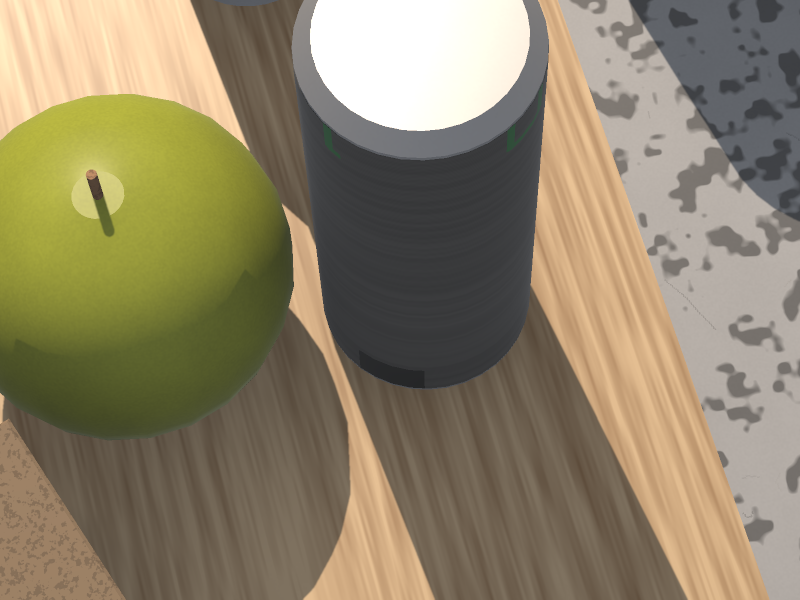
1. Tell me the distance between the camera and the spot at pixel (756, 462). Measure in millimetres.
563 mm.
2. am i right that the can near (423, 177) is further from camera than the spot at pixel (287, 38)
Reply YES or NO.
NO
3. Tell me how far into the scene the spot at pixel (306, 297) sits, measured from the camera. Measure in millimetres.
It's roughly 583 mm from the lens.
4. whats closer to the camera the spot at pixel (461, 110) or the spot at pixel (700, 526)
The closer one is the spot at pixel (461, 110).
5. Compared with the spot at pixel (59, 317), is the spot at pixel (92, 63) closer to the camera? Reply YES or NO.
NO
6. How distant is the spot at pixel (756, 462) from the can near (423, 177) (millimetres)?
They're about 148 mm apart.
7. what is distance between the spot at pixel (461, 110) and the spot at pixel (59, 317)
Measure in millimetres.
I get 113 mm.
